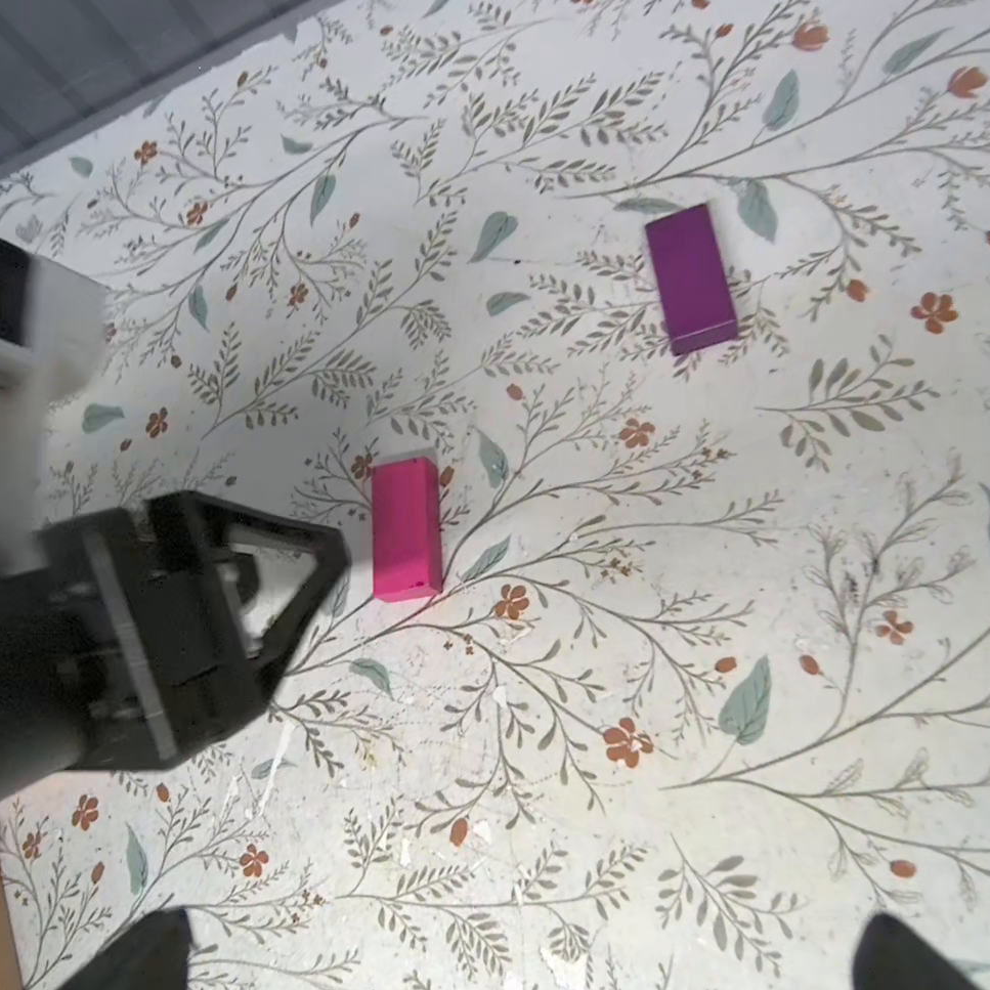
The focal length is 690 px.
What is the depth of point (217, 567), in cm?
19.9
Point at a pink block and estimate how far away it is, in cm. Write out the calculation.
Pixel: (409, 575)
Endpoints: (404, 460), (409, 599)
Size in the image = √((409 − 404)² + (599 − 460)²) = 139 px
Actual size ≈ 6.2 cm
Depth = focal length × actual size / size in the image = 690 × 6.2 / 139 = 30.8 cm
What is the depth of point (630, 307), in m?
0.328
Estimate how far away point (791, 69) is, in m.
0.331
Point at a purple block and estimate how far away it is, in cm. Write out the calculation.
Pixel: (695, 298)
Endpoints: (673, 214), (707, 345)
Size in the image = √((707 − 673)² + (345 − 214)²) = 135 px
Actual size ≈ 6.3 cm
Depth = focal length × actual size / size in the image = 690 × 6.3 / 135 = 32.2 cm
